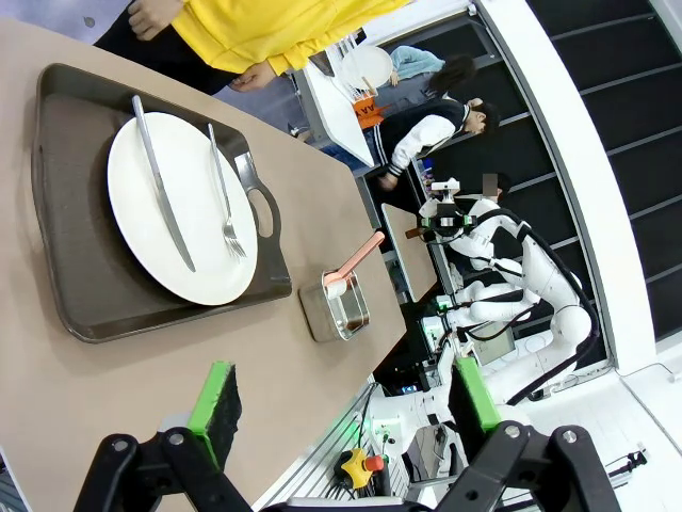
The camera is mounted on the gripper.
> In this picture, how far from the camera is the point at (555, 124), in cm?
383
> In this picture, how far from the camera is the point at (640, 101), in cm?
338
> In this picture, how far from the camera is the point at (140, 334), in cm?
34
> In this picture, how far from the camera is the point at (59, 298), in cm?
26
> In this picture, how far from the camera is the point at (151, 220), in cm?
39
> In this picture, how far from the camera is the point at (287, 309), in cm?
62
